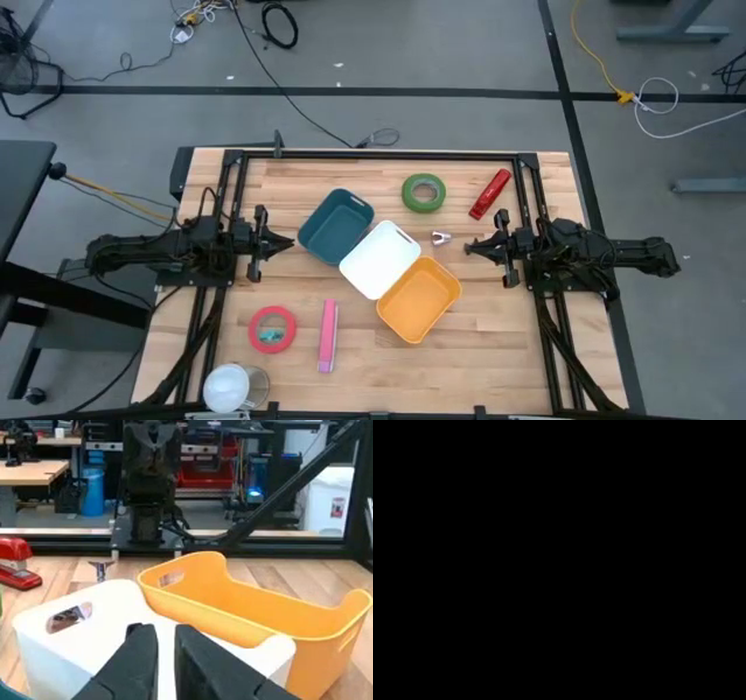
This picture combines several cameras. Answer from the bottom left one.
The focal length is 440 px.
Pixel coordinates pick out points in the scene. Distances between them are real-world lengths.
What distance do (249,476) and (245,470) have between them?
0.071 m

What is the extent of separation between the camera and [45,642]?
31.7 centimetres

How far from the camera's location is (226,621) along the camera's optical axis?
385 millimetres

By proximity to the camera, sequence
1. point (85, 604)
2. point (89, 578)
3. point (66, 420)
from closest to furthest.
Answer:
1. point (85, 604)
2. point (89, 578)
3. point (66, 420)

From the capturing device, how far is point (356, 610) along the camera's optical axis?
44.2 centimetres

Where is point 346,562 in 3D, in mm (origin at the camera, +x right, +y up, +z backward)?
(268, -5, -785)

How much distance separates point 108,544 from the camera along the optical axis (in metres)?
0.771

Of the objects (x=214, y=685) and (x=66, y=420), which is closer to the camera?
(x=214, y=685)

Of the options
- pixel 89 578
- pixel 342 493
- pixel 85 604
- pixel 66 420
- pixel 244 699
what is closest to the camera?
pixel 244 699

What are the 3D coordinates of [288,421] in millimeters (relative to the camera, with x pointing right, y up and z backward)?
(784, 1082, -3596)

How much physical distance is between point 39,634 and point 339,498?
3.674 metres

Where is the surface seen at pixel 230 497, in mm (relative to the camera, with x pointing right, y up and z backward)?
(375, 553, -4015)

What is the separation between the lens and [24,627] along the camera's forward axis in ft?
1.136

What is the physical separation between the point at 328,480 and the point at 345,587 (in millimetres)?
3230

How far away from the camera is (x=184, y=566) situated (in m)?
0.505

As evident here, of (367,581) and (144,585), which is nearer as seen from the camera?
(144,585)

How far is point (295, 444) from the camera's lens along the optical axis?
149.78 inches

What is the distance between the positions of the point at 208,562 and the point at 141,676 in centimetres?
45.4

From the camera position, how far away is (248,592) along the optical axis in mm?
522

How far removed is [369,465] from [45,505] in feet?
10.389

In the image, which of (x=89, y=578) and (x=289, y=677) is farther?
(x=89, y=578)

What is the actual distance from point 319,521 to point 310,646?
3644 millimetres

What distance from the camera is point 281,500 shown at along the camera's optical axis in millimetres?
755
